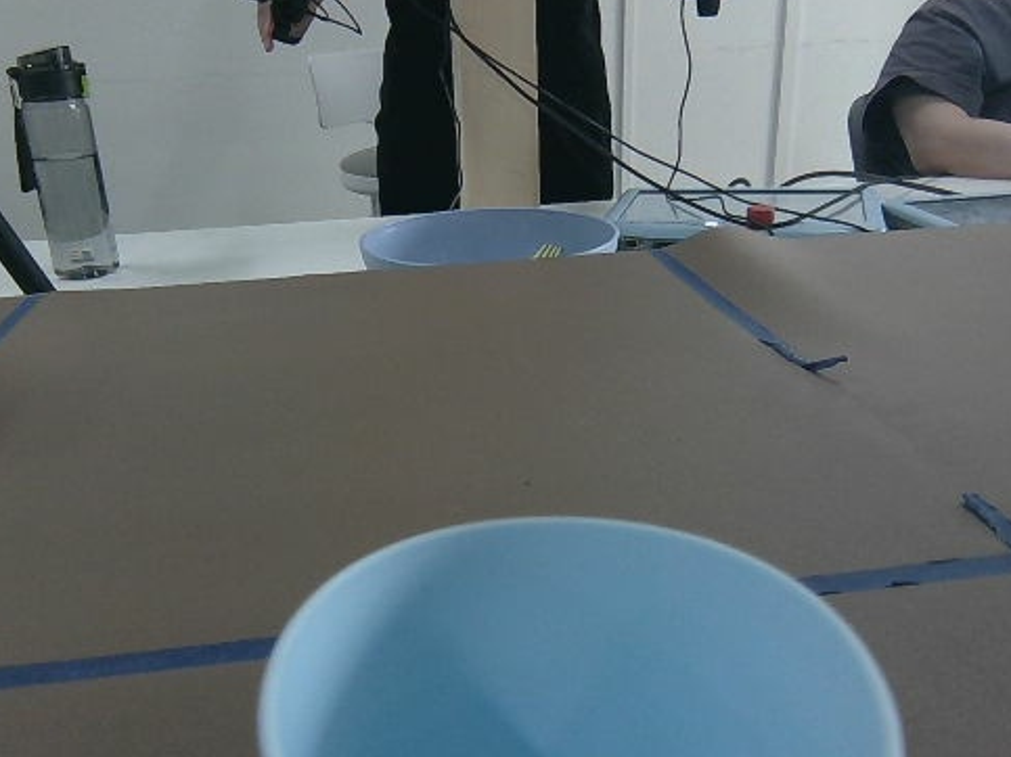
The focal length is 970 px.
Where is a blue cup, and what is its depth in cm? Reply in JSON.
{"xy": [589, 722], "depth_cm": 16.0}
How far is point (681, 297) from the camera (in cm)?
55.2
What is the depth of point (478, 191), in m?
1.198
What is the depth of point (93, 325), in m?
0.549
